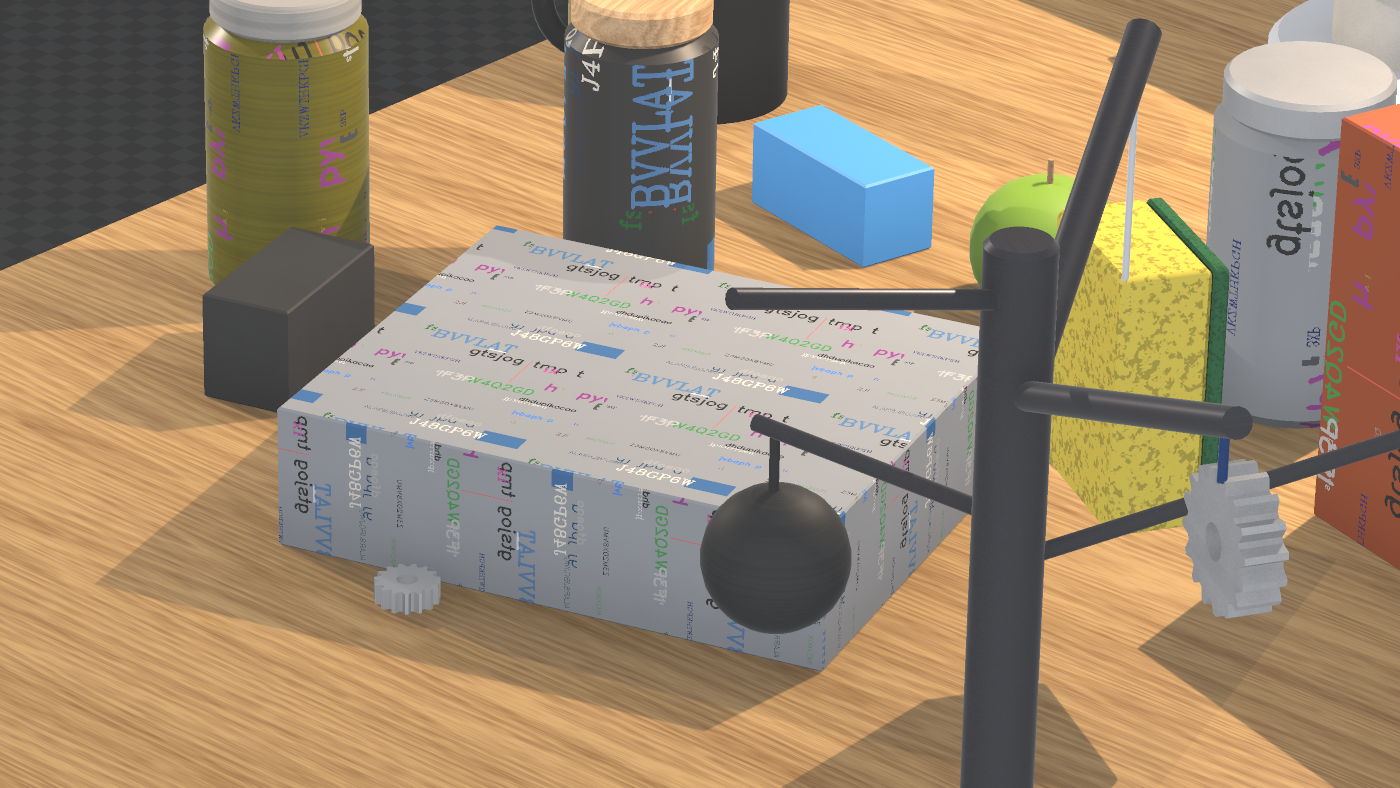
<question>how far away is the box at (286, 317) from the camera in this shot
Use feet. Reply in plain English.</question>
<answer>The camera depth at the box at (286, 317) is 7.5 feet.</answer>
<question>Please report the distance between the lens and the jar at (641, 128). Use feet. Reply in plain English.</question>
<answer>The distance between the camera and the jar at (641, 128) comes out to 7.7 feet.</answer>
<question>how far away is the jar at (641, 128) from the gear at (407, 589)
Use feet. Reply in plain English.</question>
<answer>The straight-line distance between the gear at (407, 589) and the jar at (641, 128) is 0.9 feet.</answer>
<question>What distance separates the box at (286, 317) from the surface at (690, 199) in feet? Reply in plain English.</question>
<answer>The 3D distance between the box at (286, 317) and the surface at (690, 199) comes to 0.6 feet.</answer>
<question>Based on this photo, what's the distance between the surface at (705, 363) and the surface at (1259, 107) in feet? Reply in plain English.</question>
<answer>The actual distance between the surface at (705, 363) and the surface at (1259, 107) is close to 0.8 feet.</answer>
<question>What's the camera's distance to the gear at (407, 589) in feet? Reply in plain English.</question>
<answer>The gear at (407, 589) lies at roughly 7.1 feet from the camera.</answer>
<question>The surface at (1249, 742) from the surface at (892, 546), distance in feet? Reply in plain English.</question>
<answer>Measured in 3D, the distance from the surface at (1249, 742) to the surface at (892, 546) is 0.5 feet.</answer>
